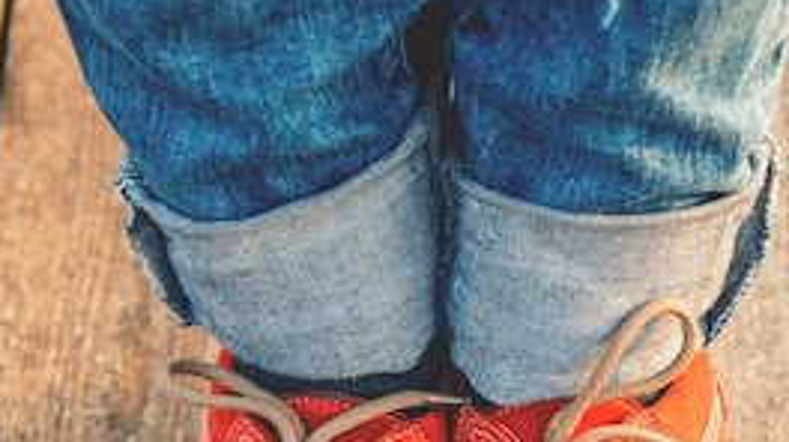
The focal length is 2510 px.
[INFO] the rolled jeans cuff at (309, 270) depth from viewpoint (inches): 28.9
